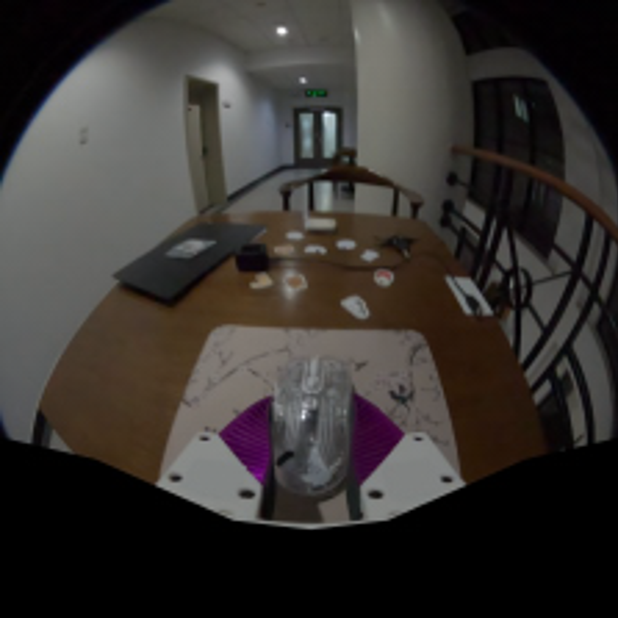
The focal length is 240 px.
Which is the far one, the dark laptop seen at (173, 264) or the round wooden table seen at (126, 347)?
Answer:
dark laptop
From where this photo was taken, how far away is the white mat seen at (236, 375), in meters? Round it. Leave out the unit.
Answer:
0.24
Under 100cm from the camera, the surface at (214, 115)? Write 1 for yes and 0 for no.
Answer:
0
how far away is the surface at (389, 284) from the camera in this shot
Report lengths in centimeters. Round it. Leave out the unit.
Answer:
36
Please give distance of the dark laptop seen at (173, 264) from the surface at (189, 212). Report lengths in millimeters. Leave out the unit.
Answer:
2782
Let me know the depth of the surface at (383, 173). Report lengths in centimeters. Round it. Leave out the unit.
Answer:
135
